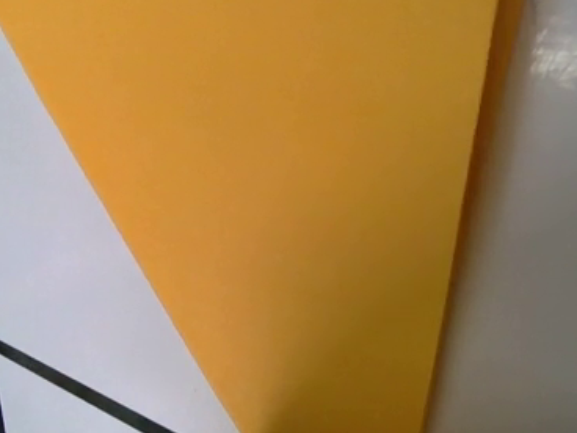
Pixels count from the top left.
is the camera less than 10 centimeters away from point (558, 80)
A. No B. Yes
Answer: B
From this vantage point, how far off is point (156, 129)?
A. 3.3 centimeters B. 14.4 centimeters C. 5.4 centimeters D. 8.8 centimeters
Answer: D
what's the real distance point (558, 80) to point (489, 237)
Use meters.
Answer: 0.017 meters
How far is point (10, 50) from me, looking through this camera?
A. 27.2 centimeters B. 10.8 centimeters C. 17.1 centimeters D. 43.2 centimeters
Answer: B
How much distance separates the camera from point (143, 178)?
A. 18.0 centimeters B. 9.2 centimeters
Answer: B
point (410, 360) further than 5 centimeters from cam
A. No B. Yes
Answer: B
